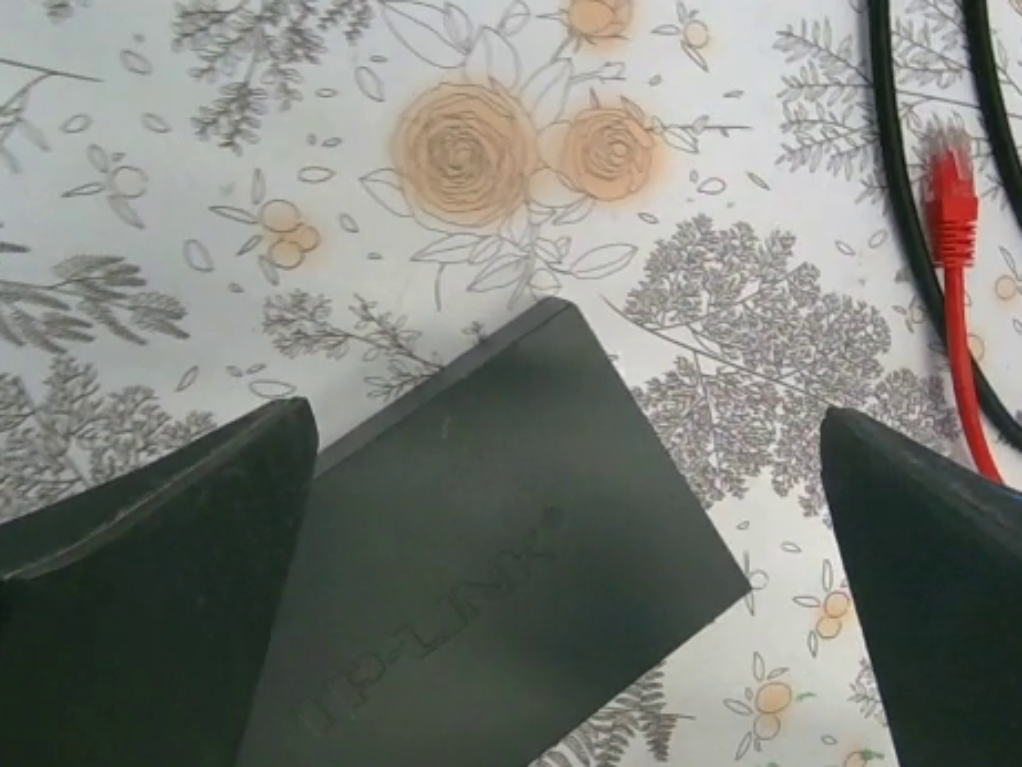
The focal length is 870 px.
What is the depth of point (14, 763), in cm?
7.2
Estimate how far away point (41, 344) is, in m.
0.213
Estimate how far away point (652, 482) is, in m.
0.236
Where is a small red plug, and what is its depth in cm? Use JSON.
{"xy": [952, 202], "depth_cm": 26.9}
